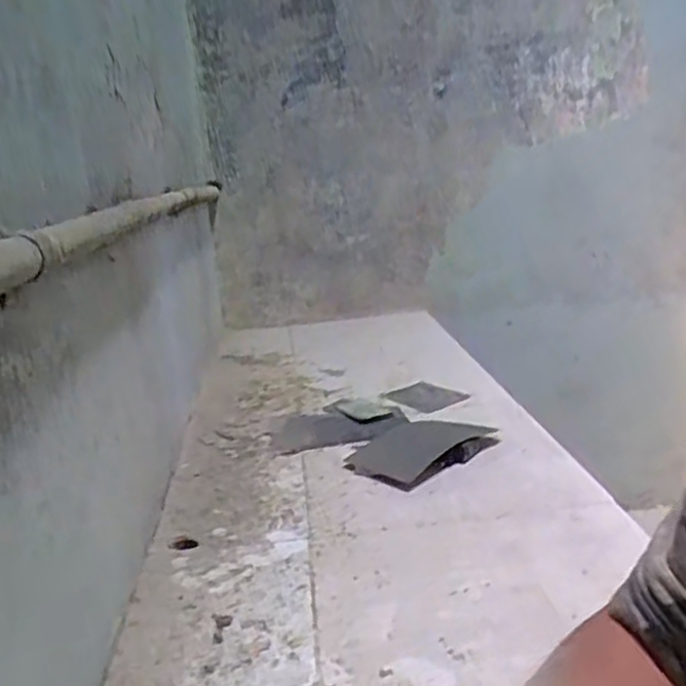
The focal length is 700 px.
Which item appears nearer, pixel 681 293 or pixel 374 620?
pixel 374 620

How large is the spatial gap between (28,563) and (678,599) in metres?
0.65

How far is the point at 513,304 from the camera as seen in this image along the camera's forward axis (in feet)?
6.97

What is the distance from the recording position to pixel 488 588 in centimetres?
76.6

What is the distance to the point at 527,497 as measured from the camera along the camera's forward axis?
3.128 feet

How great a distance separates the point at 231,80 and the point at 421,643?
168.3cm

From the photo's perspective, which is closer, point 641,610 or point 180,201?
point 641,610

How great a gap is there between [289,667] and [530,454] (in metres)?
0.54

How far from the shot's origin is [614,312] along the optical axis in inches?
85.52

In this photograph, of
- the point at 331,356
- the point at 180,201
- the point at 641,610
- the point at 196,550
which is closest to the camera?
the point at 641,610

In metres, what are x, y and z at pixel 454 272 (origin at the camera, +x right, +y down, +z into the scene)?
(0.327, -0.206, 2.063)

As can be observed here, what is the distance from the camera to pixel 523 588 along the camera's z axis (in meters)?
0.76

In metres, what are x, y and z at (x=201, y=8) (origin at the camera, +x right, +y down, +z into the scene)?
(-0.382, -0.905, 1.891)

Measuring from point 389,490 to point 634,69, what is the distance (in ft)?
5.32

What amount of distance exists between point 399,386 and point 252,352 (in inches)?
18.69

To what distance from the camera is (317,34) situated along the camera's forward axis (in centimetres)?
191.2

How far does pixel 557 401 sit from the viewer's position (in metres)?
2.17

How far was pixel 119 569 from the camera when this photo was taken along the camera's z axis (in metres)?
0.83

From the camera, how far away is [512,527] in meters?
0.88

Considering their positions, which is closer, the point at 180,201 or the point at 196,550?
the point at 196,550

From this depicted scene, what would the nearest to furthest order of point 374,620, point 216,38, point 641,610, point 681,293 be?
point 641,610 < point 374,620 < point 216,38 < point 681,293

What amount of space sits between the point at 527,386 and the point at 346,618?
60.08 inches

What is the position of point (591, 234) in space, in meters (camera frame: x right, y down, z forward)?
(0.751, -0.328, 2.131)
